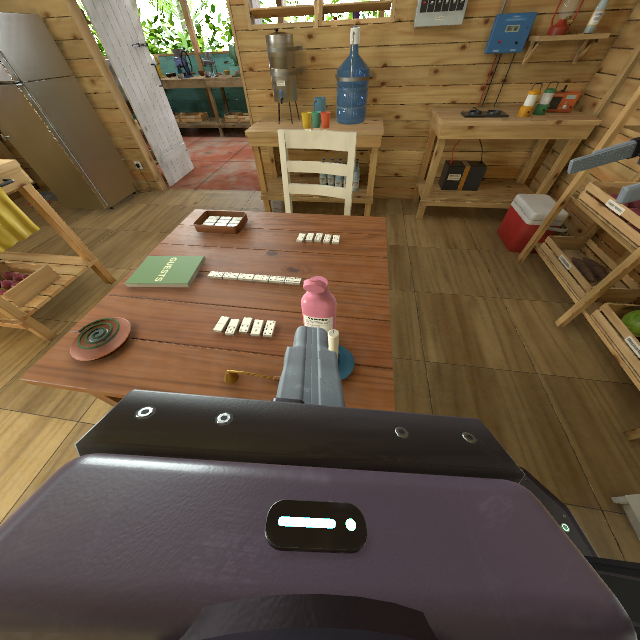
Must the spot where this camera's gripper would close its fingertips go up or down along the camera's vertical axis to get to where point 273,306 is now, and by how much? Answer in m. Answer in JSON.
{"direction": "up", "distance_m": 0.053}

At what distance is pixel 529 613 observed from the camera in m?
0.038

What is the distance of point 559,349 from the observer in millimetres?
1423

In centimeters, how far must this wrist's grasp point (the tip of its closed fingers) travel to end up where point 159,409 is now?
10.5

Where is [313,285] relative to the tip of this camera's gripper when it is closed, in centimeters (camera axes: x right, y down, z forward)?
(-0.5, -7.4, 25.5)

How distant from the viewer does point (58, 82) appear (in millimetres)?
2224

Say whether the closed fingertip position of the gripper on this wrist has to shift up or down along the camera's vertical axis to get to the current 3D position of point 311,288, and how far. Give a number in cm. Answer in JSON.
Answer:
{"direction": "up", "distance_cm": 7.0}

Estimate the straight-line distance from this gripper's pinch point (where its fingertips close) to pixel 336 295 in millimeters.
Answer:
569

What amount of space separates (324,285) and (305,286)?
0.112 ft

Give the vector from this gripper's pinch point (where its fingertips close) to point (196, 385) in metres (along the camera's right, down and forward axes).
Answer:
(-0.277, 0.137, 0.384)

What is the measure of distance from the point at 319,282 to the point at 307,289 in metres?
0.032

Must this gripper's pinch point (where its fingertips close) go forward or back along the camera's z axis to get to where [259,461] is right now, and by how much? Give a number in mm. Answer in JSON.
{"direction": "back", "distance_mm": 106}

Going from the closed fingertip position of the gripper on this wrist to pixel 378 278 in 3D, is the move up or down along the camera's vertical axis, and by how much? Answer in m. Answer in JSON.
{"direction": "up", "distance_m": 0.147}

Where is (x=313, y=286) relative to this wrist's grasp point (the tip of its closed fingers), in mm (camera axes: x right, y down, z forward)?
(-5, -73, 259)

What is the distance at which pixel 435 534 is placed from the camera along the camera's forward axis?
0.152ft

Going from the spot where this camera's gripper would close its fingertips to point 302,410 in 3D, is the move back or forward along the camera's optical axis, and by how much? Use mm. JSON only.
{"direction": "back", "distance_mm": 91}

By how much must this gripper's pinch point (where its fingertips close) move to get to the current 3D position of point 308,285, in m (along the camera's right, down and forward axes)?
(-0.014, -0.074, 0.257)

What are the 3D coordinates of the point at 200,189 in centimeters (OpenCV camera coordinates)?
(-157.3, -171.8, 314.5)

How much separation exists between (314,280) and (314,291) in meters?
0.035

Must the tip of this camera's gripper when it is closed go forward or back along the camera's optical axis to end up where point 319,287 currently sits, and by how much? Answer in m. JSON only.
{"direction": "forward", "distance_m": 0.260}
